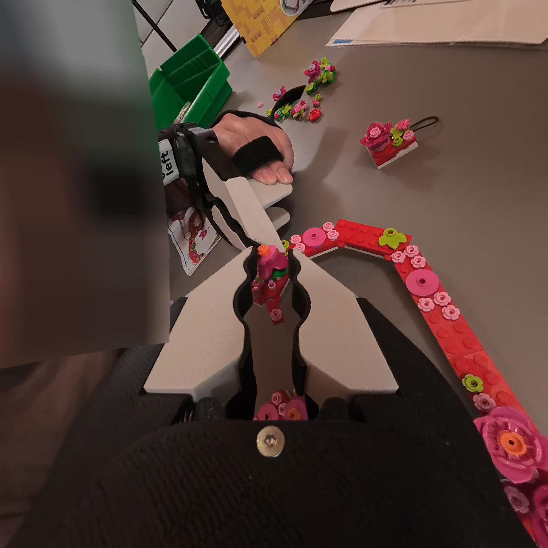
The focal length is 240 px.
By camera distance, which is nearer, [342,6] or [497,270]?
[497,270]

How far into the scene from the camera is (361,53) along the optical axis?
0.957 ft

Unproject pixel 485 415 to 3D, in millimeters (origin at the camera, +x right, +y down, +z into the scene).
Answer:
(91, 61, 107)

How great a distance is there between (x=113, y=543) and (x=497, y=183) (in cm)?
22.3

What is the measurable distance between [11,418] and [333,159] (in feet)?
1.242

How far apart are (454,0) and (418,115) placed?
0.464 ft

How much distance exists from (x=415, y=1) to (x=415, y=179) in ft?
0.814

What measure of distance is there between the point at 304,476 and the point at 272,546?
0.011 meters

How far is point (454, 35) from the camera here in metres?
0.216

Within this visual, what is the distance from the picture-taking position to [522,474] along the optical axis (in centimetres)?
8.5

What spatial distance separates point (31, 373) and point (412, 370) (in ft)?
1.063

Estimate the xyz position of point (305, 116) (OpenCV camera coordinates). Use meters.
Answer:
(0.040, -0.201, 0.311)

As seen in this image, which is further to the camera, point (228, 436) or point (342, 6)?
point (342, 6)

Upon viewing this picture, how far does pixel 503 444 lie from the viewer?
89 millimetres

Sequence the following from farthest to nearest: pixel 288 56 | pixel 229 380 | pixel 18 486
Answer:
pixel 288 56, pixel 18 486, pixel 229 380

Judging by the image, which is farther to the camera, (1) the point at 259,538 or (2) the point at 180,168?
(2) the point at 180,168

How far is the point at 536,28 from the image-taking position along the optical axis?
6.78 inches

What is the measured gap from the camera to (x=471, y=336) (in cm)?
11.7

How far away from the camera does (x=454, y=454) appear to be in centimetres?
5.2

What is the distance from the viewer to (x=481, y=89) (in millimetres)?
183

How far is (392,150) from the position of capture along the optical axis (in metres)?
0.197

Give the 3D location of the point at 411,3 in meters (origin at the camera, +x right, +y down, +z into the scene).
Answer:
(0.153, -0.304, 0.272)

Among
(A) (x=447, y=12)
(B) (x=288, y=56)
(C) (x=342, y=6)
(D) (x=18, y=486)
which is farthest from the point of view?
(B) (x=288, y=56)
